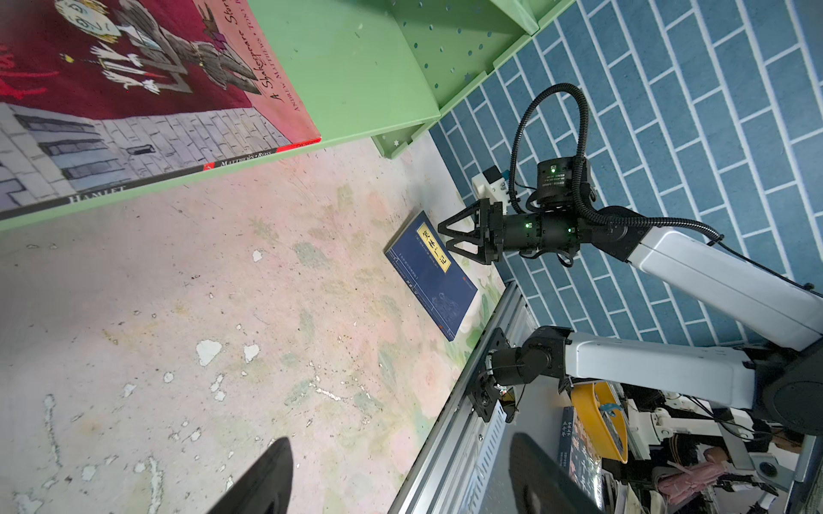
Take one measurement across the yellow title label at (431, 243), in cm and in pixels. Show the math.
Actual span ≈ 9.1 cm
Edges: (420, 226), (448, 268)
Span in pixels = √((448 − 420)² + (268 − 226)²) = 50 px
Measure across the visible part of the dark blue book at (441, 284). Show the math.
Actual span ≈ 19.0 cm
Edges: (401, 229), (464, 315)
Span in pixels = √((464 − 401)² + (315 − 229)²) = 107 px
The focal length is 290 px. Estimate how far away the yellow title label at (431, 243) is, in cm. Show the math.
Depth = focal length × actual span ÷ span in pixels = 290 × 9.1 ÷ 50 = 52.8 cm
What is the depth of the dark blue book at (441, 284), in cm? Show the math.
Depth = focal length × actual span ÷ span in pixels = 290 × 19.0 ÷ 107 = 51.5 cm
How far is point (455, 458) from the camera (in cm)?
42.8
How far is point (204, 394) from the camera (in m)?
0.241
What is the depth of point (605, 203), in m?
0.622
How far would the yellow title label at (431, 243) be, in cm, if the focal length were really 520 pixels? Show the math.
Depth = focal length × actual span ÷ span in pixels = 520 × 9.1 ÷ 50 = 94.6 cm
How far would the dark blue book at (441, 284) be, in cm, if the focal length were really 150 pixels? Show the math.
Depth = focal length × actual span ÷ span in pixels = 150 × 19.0 ÷ 107 = 26.6 cm
